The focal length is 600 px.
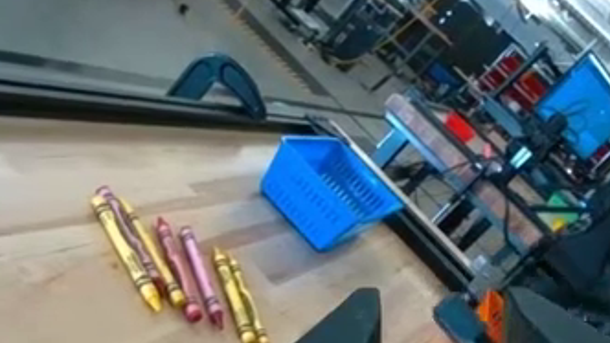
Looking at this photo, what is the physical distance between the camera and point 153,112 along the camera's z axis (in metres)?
0.544

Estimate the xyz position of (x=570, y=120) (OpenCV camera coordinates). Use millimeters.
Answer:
(1242, -246, 2659)

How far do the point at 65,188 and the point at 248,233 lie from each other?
0.508 ft

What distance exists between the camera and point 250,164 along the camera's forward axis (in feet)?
2.047

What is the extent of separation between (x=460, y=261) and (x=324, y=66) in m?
4.185

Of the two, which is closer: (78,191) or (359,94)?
(78,191)

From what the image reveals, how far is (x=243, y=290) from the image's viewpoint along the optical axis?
428 millimetres

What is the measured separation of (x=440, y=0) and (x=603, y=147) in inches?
83.41

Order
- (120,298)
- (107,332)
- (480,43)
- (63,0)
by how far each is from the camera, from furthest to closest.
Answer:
(480,43), (63,0), (120,298), (107,332)

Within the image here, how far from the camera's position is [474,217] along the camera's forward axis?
177.2 centimetres

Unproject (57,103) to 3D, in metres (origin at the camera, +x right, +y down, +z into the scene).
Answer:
(-0.170, -0.046, 0.450)

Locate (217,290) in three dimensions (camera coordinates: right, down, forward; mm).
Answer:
(-59, 83, 420)

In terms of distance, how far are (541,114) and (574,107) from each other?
158 millimetres

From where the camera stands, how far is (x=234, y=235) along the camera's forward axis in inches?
19.26

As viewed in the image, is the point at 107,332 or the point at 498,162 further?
the point at 498,162

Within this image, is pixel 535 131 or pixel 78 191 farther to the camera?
pixel 535 131

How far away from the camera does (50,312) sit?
1.029 ft

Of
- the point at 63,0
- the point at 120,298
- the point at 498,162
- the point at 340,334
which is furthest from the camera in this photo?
the point at 63,0

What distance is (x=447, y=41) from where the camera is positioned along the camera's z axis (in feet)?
14.546

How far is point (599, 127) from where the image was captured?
8.558 ft

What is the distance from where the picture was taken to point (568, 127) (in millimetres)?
2663

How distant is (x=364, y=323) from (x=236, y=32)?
15.188 feet

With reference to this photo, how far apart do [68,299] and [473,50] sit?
14.442 feet
